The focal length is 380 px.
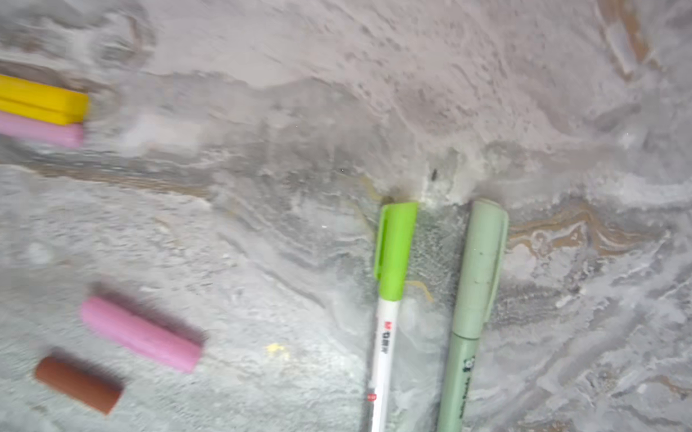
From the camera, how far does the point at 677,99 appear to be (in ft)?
0.577

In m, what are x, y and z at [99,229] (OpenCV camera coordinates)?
(-0.114, 0.006, 0.164)

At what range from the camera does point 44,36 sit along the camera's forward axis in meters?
0.150

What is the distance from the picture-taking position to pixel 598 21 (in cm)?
16.8

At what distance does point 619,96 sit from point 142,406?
0.256m

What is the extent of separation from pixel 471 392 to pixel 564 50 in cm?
14.8

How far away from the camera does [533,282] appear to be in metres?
0.185

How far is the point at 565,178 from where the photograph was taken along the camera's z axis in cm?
17.8

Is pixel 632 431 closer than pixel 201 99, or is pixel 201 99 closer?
pixel 201 99

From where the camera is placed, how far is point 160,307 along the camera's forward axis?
172 mm

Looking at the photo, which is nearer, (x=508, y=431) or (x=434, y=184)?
(x=434, y=184)

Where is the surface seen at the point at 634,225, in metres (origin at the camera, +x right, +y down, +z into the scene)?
(0.126, 0.005, 0.184)

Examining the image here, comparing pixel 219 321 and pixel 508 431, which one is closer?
pixel 219 321

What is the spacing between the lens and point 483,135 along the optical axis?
172mm

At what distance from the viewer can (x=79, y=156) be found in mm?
158

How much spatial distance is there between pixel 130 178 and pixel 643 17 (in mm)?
217

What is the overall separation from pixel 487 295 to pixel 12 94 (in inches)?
8.37

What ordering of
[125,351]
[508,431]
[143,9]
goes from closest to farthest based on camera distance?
1. [143,9]
2. [125,351]
3. [508,431]

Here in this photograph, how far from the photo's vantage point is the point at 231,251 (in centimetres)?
17.0

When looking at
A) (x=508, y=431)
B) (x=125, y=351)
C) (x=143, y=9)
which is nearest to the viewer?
(x=143, y=9)

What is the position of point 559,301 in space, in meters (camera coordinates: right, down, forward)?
(0.098, 0.039, 0.187)

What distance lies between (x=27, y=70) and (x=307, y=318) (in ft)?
0.516

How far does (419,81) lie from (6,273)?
0.207 metres
